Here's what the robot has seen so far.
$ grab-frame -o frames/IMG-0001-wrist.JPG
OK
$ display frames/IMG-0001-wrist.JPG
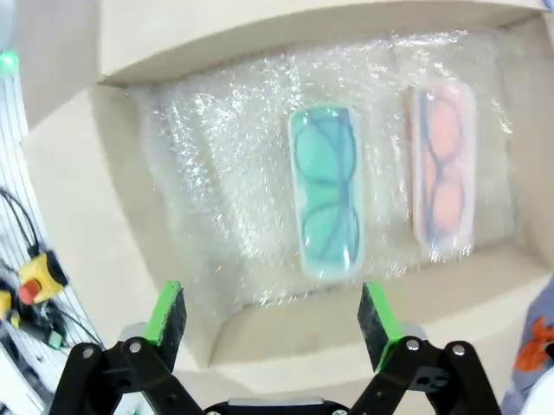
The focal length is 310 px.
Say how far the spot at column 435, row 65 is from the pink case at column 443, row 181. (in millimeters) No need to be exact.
111 millimetres
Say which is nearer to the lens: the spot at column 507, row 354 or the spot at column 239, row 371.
the spot at column 239, row 371
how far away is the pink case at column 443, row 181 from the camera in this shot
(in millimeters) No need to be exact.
256 millimetres
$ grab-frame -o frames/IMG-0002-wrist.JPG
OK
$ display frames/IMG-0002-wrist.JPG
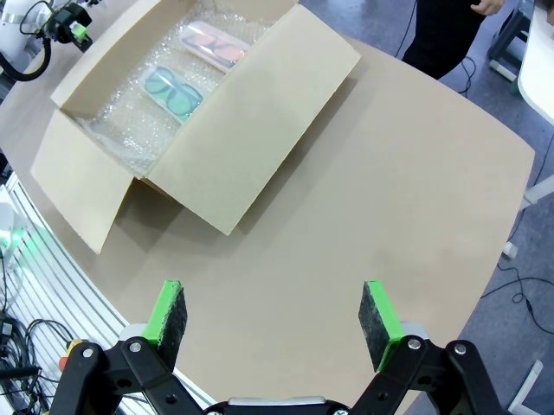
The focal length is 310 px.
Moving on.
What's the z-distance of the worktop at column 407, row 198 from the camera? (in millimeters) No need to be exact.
405 millimetres
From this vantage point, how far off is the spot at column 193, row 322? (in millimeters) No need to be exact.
405 millimetres
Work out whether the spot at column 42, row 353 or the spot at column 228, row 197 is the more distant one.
the spot at column 42, row 353
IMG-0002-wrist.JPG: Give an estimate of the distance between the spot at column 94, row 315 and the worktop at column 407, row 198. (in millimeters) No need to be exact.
658 millimetres
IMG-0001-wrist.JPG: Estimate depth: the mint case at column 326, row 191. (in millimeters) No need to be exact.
258 millimetres
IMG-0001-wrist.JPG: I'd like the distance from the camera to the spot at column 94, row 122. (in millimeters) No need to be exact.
176 millimetres
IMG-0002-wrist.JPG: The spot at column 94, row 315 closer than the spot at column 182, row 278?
no
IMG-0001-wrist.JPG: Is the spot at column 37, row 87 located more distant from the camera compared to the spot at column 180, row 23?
yes
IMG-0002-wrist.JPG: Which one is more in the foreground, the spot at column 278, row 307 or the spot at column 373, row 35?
the spot at column 278, row 307
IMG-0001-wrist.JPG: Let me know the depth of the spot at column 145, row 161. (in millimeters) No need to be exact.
227 millimetres
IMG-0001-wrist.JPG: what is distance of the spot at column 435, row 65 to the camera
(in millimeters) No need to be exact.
243 millimetres
